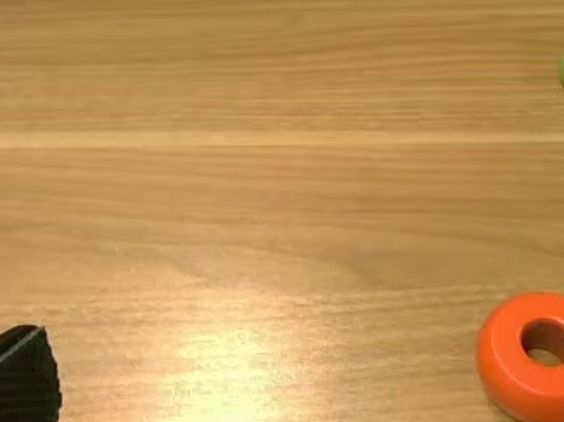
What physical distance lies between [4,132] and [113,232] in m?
0.10

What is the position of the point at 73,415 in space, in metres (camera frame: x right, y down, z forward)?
(-0.066, 0.066, 0.238)

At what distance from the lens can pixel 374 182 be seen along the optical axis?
290mm

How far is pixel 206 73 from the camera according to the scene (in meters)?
0.36

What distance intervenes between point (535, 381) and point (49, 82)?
0.928 feet

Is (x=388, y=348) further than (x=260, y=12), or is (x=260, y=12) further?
(x=260, y=12)

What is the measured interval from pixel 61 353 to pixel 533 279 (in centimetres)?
17.2

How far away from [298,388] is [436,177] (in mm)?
110

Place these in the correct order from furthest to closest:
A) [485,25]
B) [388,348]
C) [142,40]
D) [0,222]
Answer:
1. [142,40]
2. [485,25]
3. [0,222]
4. [388,348]

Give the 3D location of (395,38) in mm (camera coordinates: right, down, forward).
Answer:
(62, -94, 359)

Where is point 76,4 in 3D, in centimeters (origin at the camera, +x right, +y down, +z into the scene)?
(-12.4, -12.6, 41.8)

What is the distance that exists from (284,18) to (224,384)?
225mm

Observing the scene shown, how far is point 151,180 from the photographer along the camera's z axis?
0.31 meters

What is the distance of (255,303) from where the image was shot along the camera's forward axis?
0.844 ft

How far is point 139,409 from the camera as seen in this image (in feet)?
0.78

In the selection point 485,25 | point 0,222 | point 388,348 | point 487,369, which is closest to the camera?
point 487,369

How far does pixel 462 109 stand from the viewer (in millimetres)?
315

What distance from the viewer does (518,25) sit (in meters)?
0.36

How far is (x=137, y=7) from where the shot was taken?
0.41 metres

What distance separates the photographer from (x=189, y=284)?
267mm

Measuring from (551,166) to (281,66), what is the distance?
0.15 metres

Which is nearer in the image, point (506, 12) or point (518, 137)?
point (518, 137)
